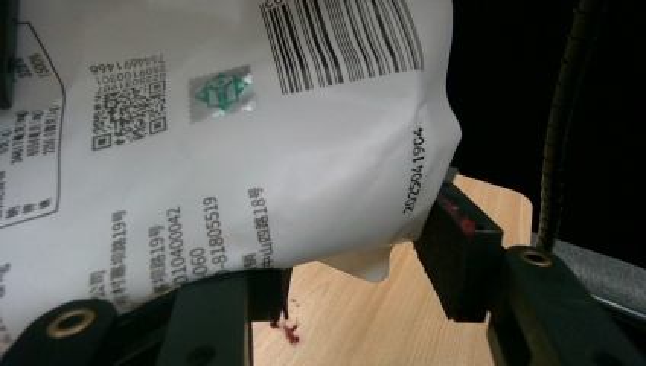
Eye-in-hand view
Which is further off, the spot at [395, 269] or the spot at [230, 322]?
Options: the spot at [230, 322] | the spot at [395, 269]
the spot at [395, 269]
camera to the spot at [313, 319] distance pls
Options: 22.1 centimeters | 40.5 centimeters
22.1 centimeters
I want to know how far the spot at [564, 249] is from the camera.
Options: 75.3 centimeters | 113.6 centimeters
113.6 centimeters
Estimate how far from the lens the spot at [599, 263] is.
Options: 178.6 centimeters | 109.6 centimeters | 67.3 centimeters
109.6 centimeters
